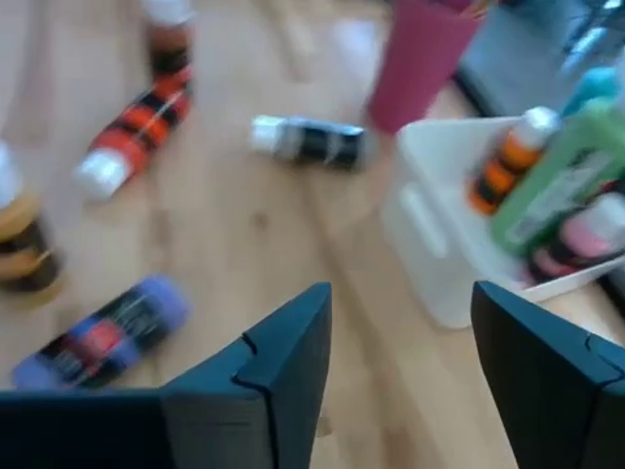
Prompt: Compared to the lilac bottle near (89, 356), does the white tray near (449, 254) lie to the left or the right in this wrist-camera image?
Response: right

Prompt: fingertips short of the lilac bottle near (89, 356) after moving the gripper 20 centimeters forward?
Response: no

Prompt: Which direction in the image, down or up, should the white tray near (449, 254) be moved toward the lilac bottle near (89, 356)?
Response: down

